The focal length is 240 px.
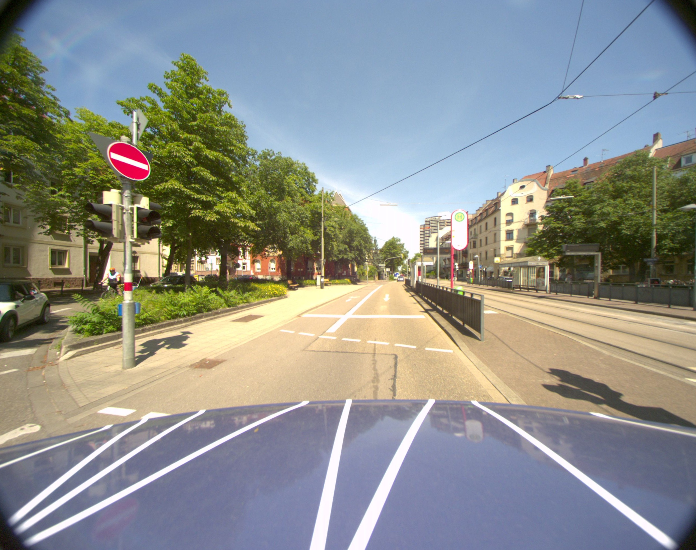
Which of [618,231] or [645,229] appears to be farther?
[618,231]

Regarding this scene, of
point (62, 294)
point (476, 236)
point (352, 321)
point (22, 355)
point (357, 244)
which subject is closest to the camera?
point (22, 355)

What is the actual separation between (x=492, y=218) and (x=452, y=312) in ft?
187

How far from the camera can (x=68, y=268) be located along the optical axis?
860 inches

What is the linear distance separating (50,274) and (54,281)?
2.19 ft

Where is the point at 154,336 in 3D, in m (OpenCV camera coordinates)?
(-5.11, 1.55, 6.43)

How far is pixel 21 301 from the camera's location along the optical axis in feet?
22.2

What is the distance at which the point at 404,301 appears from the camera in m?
16.9

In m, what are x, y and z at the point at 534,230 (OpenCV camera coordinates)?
(35.09, -9.05, 46.35)

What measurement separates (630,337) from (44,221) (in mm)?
36274

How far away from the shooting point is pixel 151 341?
6234 mm

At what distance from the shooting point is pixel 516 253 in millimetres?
48350

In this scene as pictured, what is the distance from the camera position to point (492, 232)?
54952mm

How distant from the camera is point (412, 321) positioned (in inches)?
379

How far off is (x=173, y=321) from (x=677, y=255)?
35.7 metres

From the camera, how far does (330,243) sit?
29549 millimetres

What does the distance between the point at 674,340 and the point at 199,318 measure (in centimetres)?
1445

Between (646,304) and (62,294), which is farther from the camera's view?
(62,294)

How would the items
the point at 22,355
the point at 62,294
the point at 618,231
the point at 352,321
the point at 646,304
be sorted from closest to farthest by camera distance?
the point at 22,355 → the point at 352,321 → the point at 646,304 → the point at 62,294 → the point at 618,231

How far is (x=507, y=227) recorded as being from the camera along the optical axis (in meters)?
49.3

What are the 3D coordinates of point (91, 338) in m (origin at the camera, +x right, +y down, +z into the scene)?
(-5.70, 1.34, 5.42)

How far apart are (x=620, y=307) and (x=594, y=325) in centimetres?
590

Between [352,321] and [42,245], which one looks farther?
[42,245]
